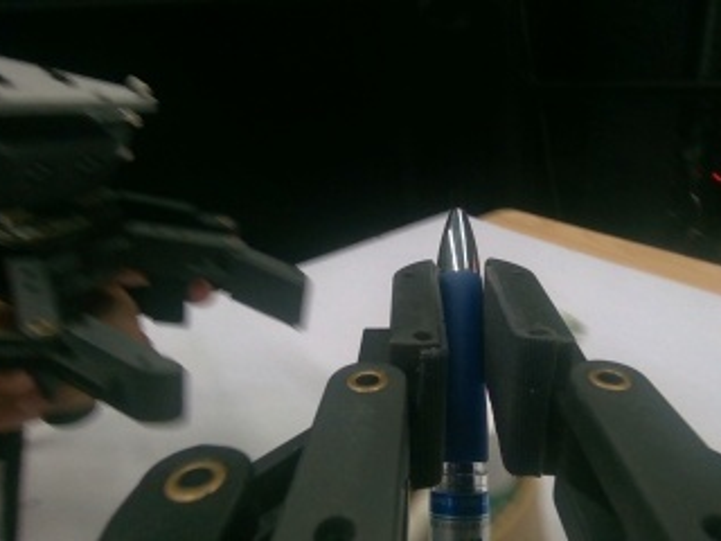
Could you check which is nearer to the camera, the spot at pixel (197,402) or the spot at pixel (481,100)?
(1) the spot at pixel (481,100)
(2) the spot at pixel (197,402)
2
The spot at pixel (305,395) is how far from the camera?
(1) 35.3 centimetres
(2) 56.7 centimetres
1
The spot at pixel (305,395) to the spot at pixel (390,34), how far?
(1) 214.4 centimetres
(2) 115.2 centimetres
2
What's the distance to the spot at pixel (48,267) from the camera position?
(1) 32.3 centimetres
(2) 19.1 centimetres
2
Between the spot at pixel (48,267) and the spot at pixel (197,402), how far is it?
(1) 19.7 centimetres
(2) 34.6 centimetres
1
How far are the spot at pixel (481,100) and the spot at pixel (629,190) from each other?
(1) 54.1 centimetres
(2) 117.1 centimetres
1
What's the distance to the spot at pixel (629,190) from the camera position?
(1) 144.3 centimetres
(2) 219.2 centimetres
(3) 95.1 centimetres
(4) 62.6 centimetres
1
